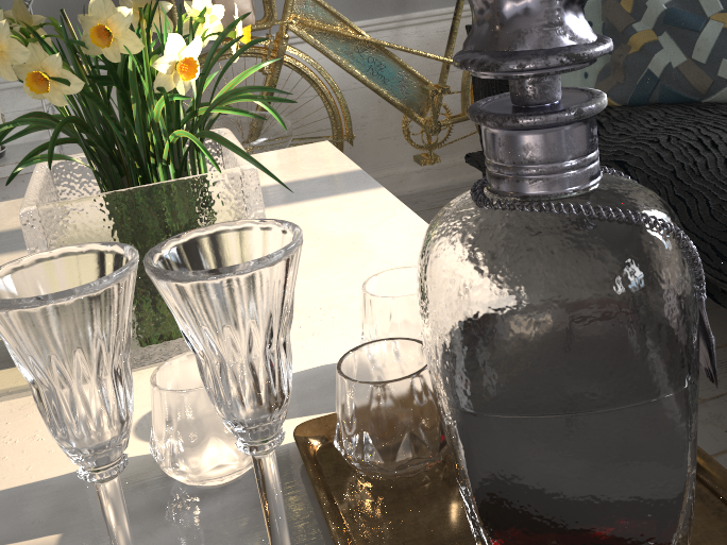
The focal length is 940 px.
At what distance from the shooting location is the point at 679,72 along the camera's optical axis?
2.01 metres

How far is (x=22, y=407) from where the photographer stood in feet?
2.88

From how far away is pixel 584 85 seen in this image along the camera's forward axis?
229 centimetres

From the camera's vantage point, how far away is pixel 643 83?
81.5 inches

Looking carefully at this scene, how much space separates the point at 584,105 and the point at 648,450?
171 mm

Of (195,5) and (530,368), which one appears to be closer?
(530,368)

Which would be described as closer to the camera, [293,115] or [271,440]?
[271,440]

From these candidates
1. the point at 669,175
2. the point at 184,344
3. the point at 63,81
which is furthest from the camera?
the point at 669,175

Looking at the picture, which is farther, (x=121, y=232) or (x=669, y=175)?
(x=669, y=175)

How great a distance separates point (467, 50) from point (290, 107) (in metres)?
2.59

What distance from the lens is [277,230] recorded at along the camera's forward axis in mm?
519

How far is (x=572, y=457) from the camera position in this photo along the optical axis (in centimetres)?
46

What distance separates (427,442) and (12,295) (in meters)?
0.29

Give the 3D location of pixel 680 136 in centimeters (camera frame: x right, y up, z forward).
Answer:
(64, 27, 183)

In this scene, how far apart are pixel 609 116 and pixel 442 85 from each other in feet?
2.65

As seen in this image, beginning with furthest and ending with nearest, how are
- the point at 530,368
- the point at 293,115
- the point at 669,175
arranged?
the point at 293,115
the point at 669,175
the point at 530,368

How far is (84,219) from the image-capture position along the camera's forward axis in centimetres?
85

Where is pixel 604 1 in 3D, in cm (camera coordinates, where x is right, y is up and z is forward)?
(57, 65, 217)

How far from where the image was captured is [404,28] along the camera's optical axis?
3.01 m

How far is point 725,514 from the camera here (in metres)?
0.58

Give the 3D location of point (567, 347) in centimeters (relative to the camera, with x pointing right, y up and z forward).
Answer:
(9, -3, 44)

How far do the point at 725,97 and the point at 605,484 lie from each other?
1.72m

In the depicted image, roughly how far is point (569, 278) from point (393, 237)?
745mm
